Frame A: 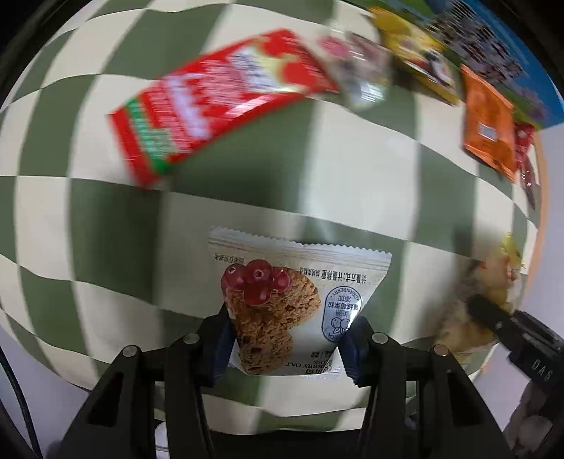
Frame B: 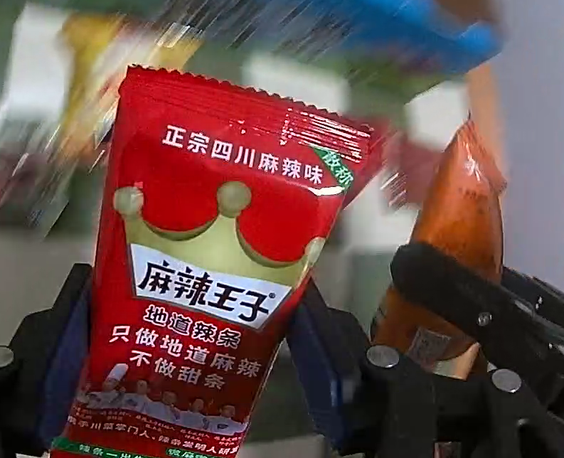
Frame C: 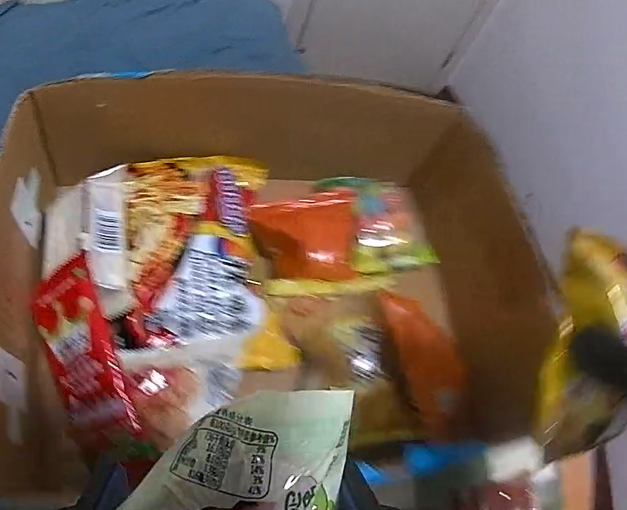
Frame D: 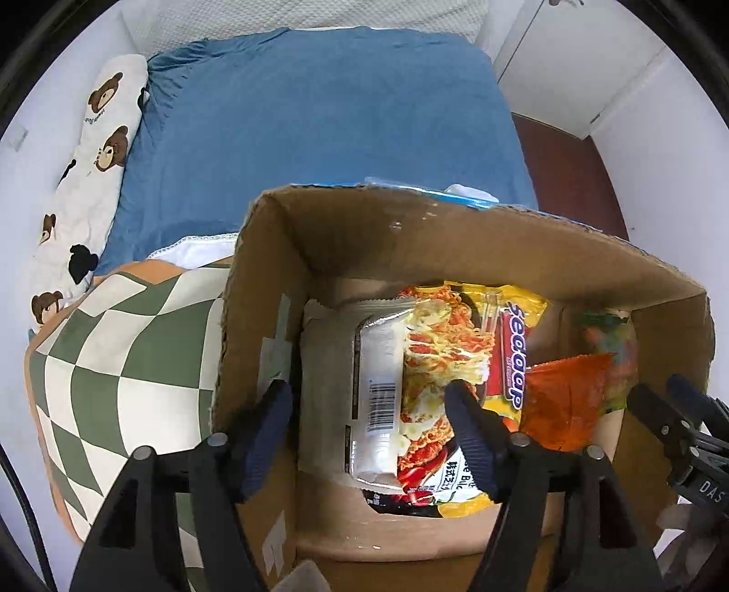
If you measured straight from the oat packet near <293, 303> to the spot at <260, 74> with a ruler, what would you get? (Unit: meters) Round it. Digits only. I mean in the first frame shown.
0.14
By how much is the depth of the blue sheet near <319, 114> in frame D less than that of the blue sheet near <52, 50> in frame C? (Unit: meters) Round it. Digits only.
0.29
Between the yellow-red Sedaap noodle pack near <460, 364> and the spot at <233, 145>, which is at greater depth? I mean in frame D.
spot at <233, 145>
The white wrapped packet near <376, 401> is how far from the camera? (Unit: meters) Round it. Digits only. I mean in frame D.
0.14
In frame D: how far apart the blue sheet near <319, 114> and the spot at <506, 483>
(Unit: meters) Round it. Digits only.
0.77
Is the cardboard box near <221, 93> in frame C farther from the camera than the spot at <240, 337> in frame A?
yes
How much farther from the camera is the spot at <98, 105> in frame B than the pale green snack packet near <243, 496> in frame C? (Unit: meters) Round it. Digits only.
0.15
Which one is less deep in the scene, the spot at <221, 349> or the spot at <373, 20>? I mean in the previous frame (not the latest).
spot at <221, 349>
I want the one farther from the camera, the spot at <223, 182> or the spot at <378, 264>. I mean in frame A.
spot at <223, 182>
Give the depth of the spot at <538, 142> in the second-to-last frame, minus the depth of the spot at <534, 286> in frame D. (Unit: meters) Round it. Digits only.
1.51
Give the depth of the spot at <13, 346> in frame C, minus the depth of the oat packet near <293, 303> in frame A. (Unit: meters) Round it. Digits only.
0.12
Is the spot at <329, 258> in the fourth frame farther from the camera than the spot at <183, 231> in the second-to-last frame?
no
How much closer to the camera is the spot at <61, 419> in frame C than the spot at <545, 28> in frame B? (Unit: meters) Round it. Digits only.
1.17
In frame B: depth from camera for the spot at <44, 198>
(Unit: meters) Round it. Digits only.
0.23
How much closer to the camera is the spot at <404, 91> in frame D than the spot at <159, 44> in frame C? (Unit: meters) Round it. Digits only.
0.37
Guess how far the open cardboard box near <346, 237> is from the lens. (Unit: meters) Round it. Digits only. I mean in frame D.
0.12
